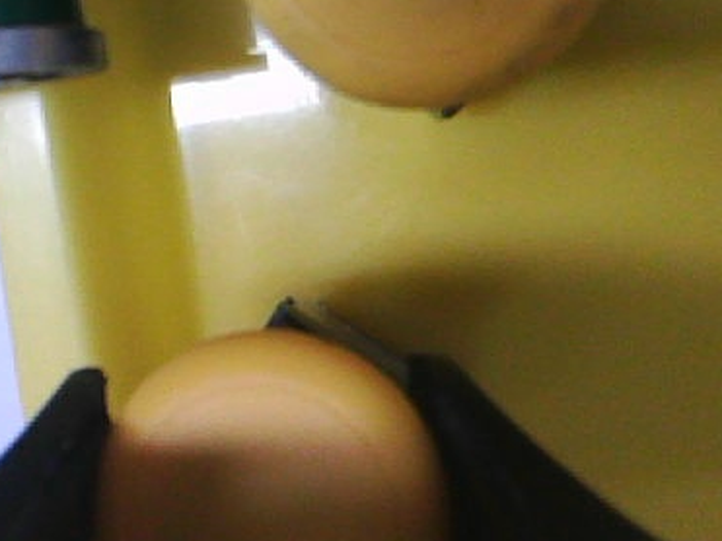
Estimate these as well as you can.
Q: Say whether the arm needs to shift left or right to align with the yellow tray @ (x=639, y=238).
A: right
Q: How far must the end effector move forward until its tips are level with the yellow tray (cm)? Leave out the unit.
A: 5.5
